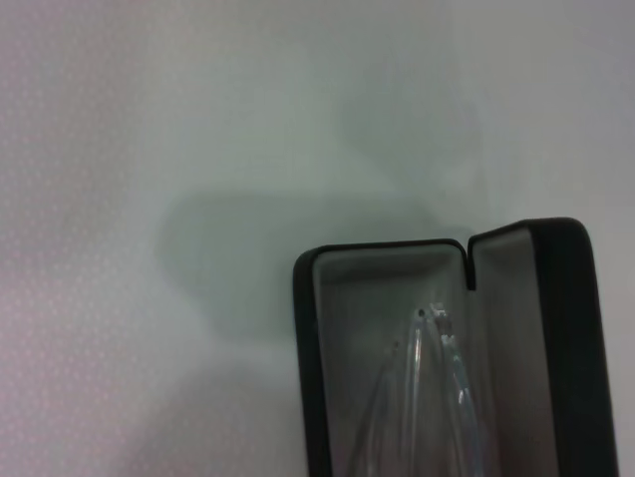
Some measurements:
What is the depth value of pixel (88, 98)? about 17.6cm
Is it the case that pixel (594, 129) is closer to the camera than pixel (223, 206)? no
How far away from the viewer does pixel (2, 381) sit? about 16.0cm
